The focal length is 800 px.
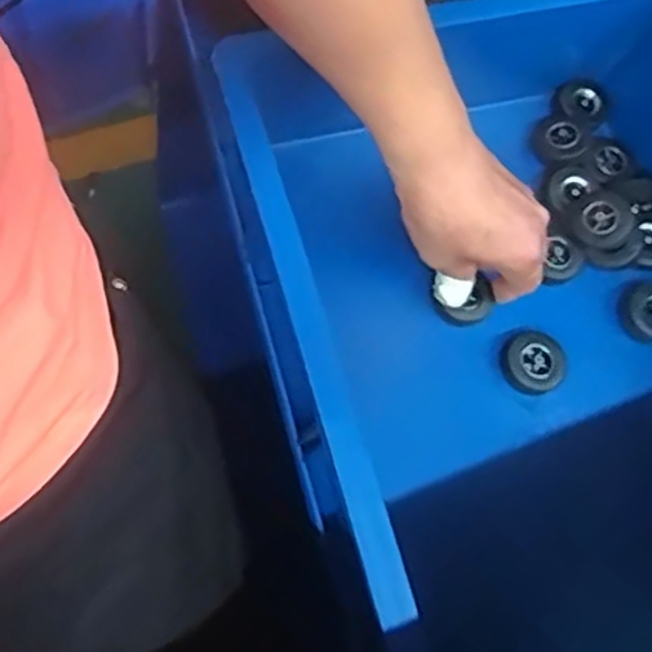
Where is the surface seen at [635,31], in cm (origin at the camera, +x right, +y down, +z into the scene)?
(21.1, -20.3, 55.3)

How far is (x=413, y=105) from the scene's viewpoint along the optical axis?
15.69 inches

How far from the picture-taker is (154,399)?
40.8cm

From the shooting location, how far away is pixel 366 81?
1.267ft

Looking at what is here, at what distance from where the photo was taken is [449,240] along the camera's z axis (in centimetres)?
45.3

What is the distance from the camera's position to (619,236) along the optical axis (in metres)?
0.553

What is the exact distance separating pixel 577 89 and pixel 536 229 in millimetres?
188

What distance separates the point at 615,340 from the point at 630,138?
15.2 centimetres

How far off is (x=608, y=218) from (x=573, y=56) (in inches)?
5.51

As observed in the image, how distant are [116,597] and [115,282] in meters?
0.154

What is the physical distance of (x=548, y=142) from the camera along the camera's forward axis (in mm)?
571

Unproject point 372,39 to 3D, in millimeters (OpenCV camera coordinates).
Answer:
(22, -134, 365)

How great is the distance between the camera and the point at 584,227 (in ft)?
1.808

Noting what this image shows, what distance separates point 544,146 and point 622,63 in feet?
0.273

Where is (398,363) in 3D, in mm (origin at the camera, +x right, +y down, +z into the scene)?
(46, 22, 544)

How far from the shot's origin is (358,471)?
38.9cm

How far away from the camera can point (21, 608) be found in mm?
385

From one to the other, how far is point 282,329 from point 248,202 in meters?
0.090
